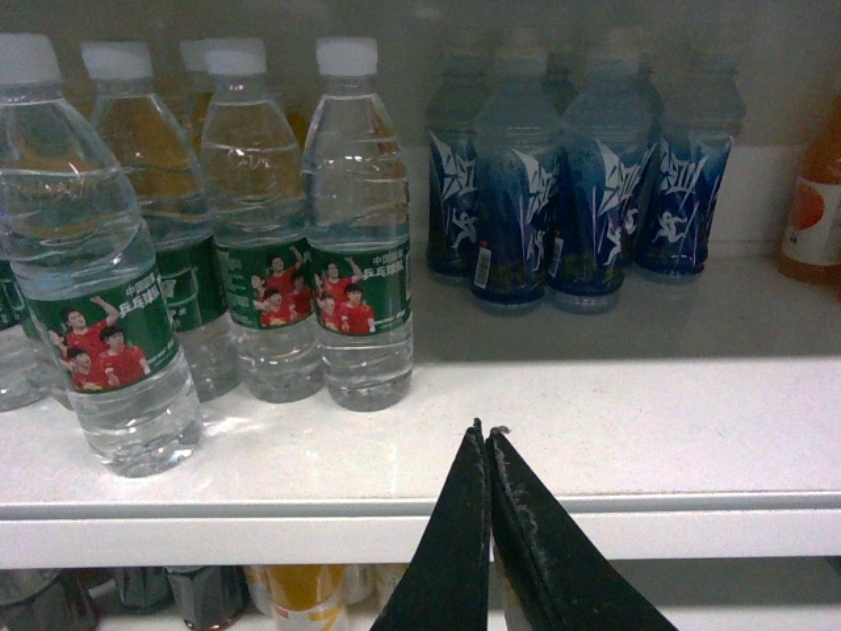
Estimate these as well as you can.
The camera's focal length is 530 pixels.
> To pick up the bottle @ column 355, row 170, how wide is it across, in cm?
Approx. 6 centimetres.
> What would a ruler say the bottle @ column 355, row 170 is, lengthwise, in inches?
Approx. 9 inches.
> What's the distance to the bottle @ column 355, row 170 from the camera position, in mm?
Approx. 285 millimetres.
